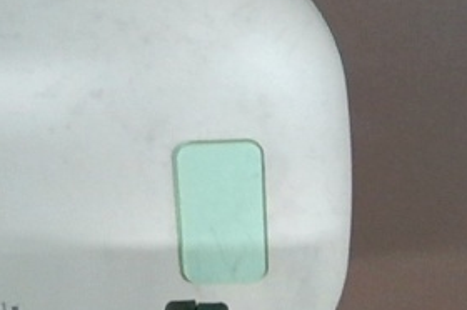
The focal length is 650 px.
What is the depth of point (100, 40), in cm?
17.8
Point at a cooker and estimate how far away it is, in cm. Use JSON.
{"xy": [35, 132], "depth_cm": 18.3}
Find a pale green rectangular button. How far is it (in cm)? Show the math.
Pixel: (220, 209)
Endpoints: (176, 214), (266, 211)
Size in pixels = √((266 − 176)² + (214 − 211)²) = 90 px
Actual size ≈ 2.6 cm
Depth = focal length × actual size / size in pixels = 650 × 2.6 / 90 = 18.8 cm
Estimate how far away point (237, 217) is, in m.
0.188
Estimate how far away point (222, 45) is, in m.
0.178
